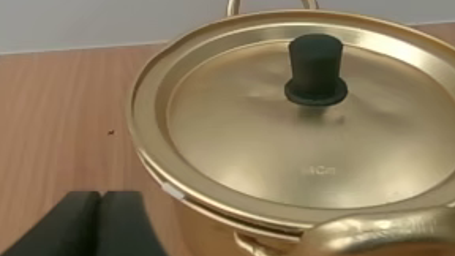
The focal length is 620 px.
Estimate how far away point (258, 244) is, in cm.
22.7
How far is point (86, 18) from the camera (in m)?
0.484
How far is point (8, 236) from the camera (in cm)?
31.8
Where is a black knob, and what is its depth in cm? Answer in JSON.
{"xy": [316, 70], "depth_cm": 26.4}
